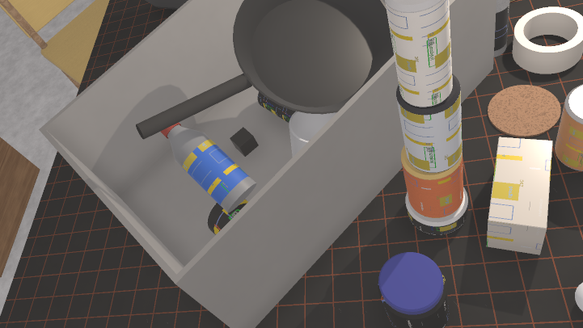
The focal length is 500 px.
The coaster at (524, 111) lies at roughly 806 millimetres from the camera.
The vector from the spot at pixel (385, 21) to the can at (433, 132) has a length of 271 millimetres.
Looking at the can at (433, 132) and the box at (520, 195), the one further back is the box.
